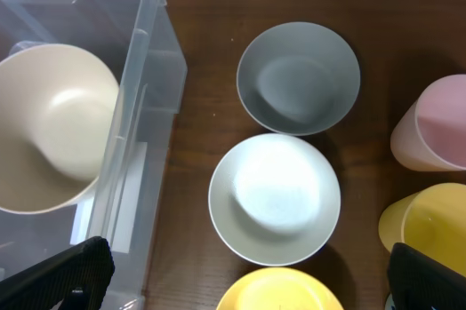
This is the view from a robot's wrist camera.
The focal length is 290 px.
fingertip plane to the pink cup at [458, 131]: 0.19 m
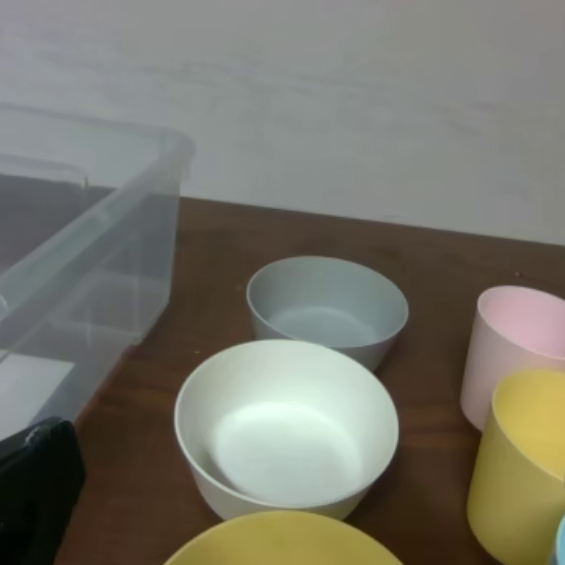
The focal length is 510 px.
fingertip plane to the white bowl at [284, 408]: 0.18 m
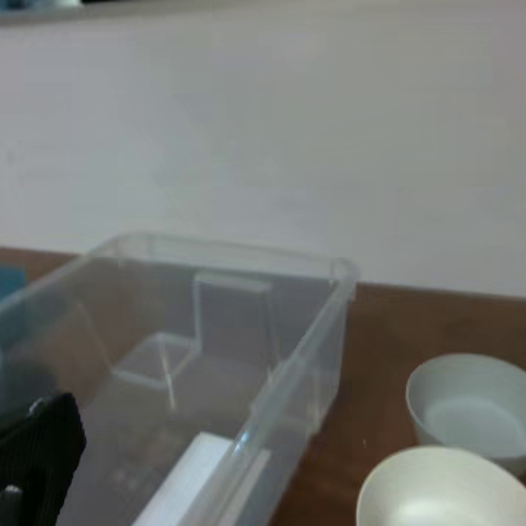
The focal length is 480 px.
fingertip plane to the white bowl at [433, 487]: 0.17 m
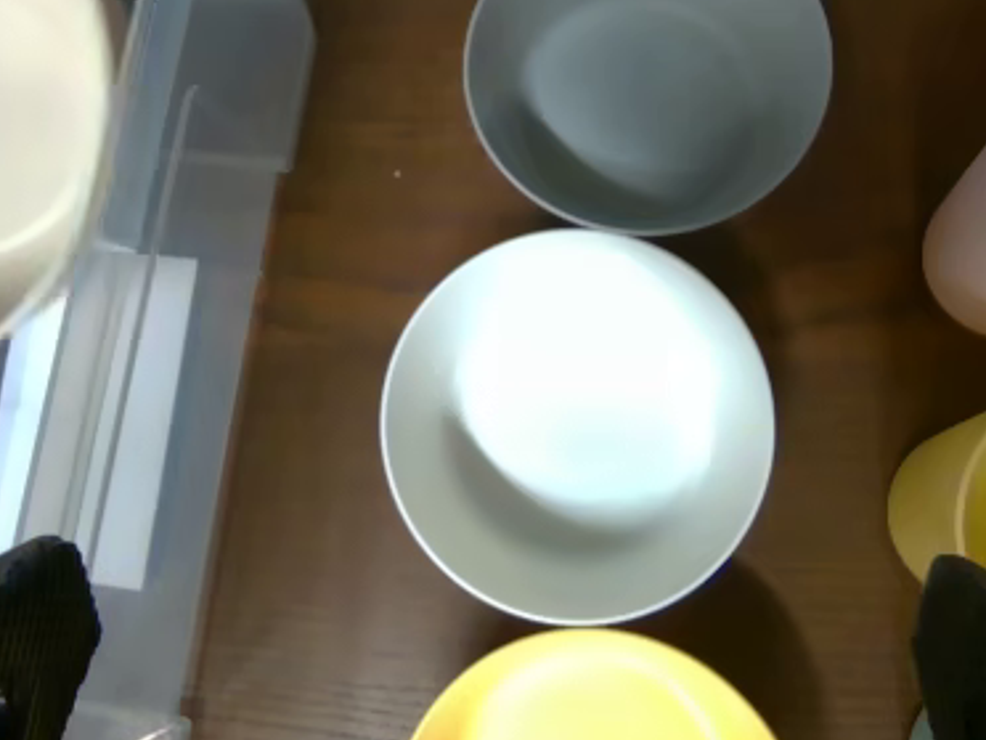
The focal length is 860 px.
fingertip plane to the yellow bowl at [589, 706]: 0.13 m
